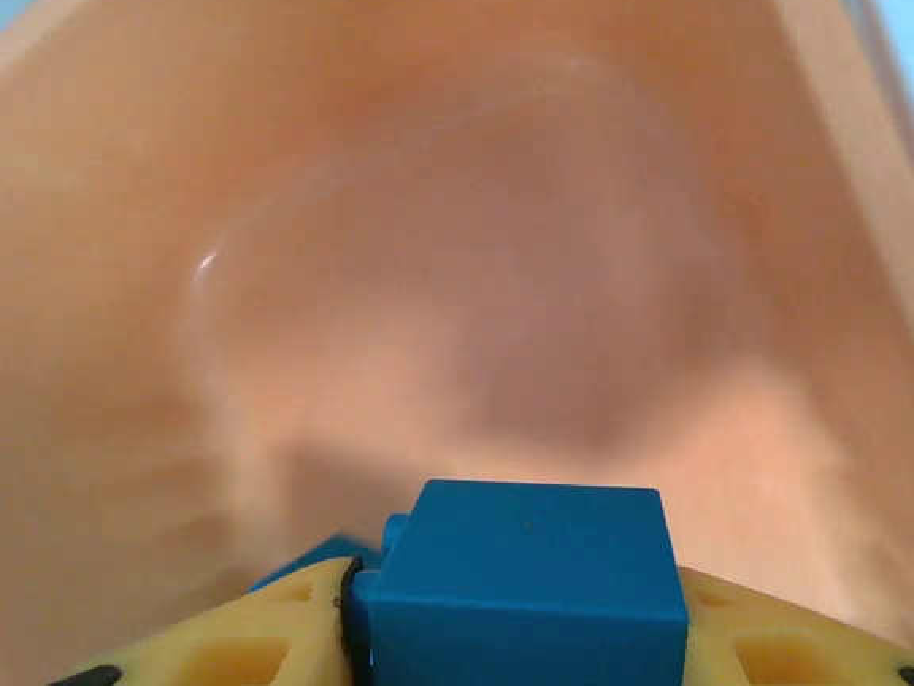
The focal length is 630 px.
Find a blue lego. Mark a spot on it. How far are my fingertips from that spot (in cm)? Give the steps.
Where the fingertips would meet: pixel (512, 600), depth ≈ 9.3 cm
Blue lego: pixel (524, 610), depth ≈ 6.4 cm
Forward = object depth - fingertip depth = 6.4 - 9.3 = -2.9 cm
Right of the fingertips ≈ 0.1 cm
Down from the fingertips ≈ -1.0 cm
Straight-line distance = sqrt(forward^2 + right^2 + down^2) = sqrt((-2.9)^2 + 0.1^2 + (-1.0)^2) = 3.1 cm
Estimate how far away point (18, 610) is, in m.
0.120
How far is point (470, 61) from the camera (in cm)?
12.9
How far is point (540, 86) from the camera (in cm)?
13.0
